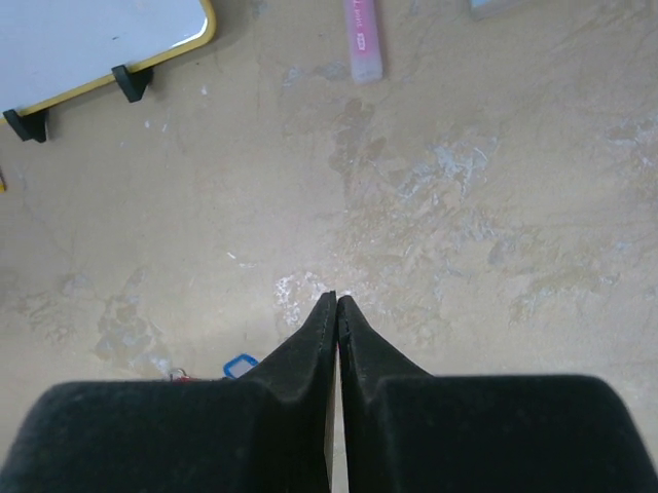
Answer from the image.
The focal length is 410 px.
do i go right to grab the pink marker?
yes
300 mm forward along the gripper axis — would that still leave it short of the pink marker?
no
